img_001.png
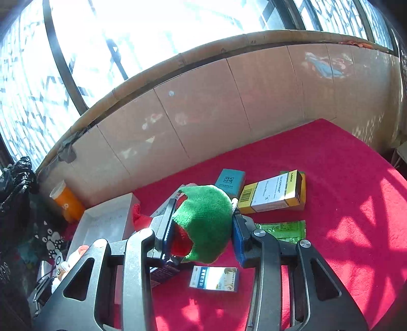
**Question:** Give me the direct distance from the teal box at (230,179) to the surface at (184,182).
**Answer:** roughly 152 mm

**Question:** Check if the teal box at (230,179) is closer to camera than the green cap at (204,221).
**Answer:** nope

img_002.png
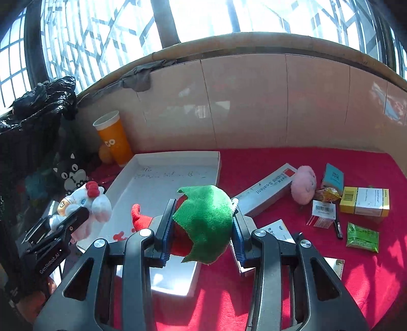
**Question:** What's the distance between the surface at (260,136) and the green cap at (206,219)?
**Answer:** roughly 358 mm

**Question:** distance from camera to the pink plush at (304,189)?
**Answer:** roughly 221 mm

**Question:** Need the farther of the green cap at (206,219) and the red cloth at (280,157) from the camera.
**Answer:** the red cloth

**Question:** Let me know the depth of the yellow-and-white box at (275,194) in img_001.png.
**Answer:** roughly 215 mm

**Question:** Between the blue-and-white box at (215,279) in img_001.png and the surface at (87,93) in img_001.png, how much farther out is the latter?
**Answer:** roughly 237 mm

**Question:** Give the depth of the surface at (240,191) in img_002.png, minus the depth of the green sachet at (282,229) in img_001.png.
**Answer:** 106 mm

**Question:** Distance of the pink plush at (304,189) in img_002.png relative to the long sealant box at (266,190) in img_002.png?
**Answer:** roughly 69 mm

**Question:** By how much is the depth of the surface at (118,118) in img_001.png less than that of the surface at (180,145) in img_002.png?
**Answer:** 100 mm

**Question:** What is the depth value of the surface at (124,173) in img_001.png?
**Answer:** roughly 459 mm

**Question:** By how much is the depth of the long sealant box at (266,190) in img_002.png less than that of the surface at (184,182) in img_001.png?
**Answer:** 157 mm

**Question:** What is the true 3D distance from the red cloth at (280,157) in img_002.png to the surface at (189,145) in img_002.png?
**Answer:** roughly 257 mm

